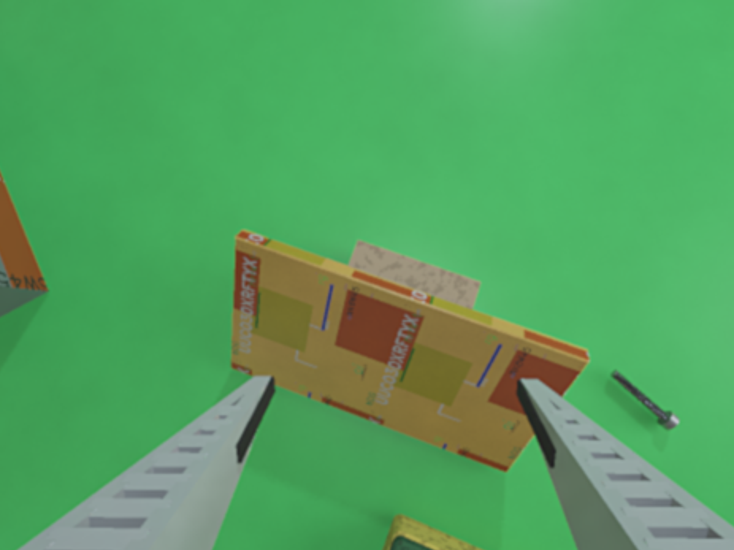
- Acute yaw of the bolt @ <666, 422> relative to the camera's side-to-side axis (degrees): 43
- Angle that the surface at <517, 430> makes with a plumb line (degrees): 47
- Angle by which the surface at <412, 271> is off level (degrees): 0
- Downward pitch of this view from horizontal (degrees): 82
